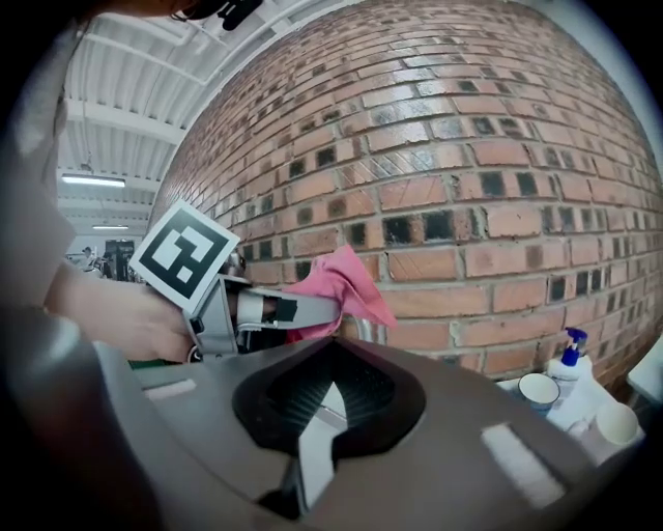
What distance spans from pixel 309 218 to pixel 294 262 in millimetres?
103

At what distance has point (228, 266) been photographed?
0.115 m

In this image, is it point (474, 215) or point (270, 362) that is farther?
point (474, 215)

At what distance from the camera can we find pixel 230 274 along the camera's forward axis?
0.372ft

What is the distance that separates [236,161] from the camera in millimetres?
447

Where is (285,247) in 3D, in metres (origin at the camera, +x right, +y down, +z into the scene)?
(-0.113, -0.035, 0.353)

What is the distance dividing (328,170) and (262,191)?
20.2 centimetres

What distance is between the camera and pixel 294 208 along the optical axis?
336mm

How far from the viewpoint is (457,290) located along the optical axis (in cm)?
21.0

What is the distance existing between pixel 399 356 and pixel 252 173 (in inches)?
21.08

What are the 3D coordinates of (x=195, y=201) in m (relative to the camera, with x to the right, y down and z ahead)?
(-0.722, -0.317, 0.626)

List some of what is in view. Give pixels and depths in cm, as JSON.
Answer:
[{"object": "faucet", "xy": [364, 330], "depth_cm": 20.1}, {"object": "cloth", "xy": [344, 282], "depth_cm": 16.4}]

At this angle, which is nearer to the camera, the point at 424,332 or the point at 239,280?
the point at 239,280

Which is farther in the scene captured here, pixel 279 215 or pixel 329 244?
pixel 279 215

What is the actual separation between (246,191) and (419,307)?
0.533 metres

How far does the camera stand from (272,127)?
36.5 centimetres

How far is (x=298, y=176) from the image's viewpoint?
328 mm

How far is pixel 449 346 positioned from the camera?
0.214 m
